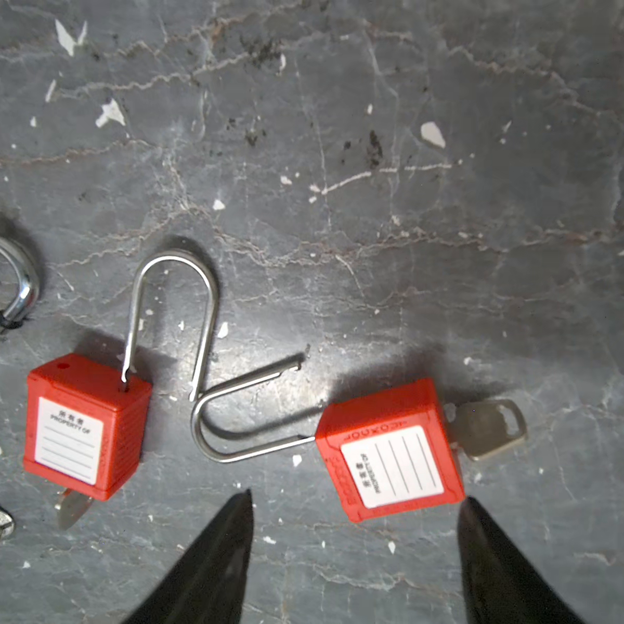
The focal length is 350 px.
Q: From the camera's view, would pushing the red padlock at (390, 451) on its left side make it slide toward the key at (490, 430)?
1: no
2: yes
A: 2: yes
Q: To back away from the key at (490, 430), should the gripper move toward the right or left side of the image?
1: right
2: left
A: 2: left
